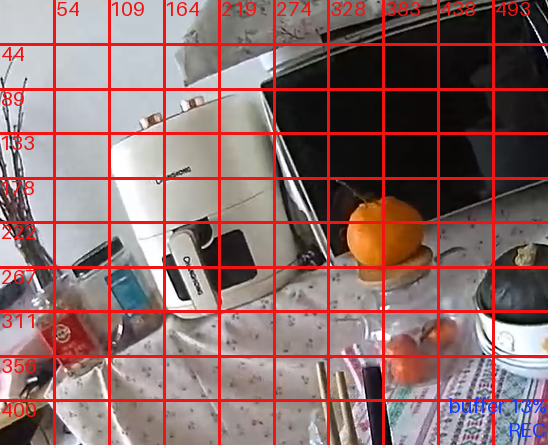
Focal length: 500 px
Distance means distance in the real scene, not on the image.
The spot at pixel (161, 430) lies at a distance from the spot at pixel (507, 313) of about 56.1 cm.
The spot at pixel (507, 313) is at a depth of 41.3 cm.
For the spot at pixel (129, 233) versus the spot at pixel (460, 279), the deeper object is the spot at pixel (129, 233).
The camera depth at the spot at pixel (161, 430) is 72.8 cm.
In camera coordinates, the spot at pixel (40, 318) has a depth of 73.1 cm.
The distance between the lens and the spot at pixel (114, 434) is 73.8 cm.
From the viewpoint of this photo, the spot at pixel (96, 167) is 93.5 cm away.
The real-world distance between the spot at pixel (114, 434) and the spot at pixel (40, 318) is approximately 22.3 cm.
